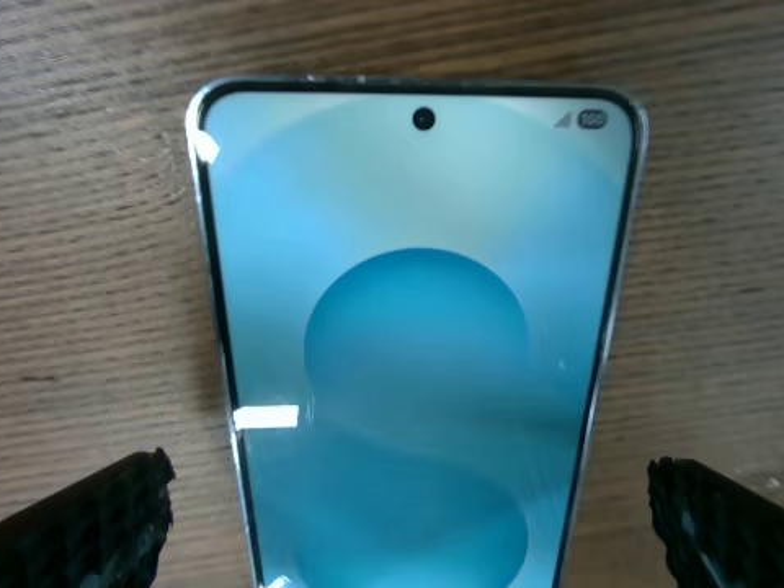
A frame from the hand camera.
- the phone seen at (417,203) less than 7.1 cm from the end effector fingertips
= yep
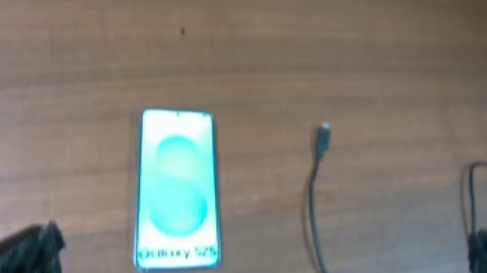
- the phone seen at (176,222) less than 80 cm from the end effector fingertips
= yep
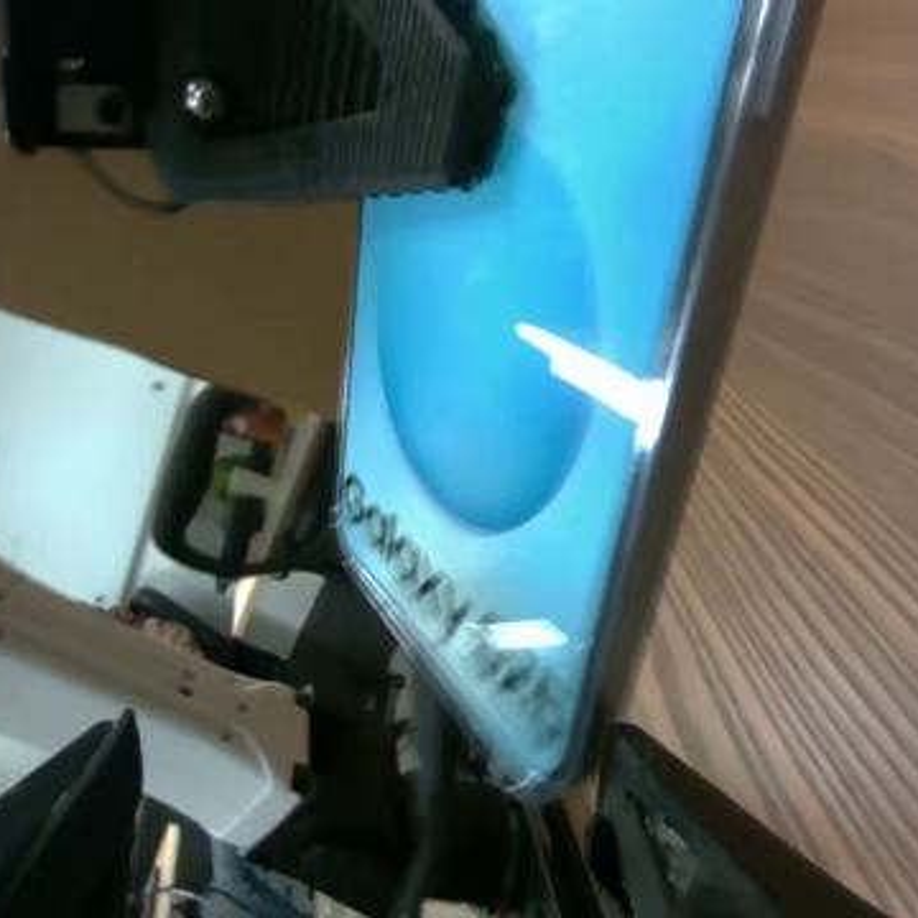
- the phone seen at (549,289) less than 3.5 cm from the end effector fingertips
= nope
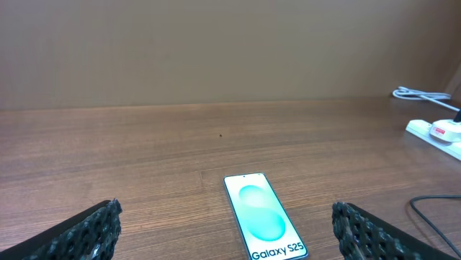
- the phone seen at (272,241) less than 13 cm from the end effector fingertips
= nope
